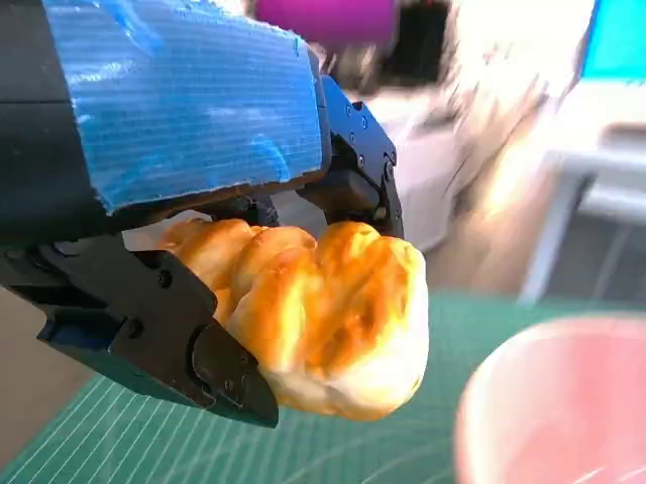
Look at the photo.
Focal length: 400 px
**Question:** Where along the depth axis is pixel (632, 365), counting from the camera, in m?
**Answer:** 0.202 m

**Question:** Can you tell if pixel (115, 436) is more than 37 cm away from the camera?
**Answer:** nope

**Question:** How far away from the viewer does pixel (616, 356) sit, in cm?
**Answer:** 20.4 cm

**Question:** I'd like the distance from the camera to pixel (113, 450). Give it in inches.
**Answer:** 8.6 in

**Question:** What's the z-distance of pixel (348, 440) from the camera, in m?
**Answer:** 0.233 m

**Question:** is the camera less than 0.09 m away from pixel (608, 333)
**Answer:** nope

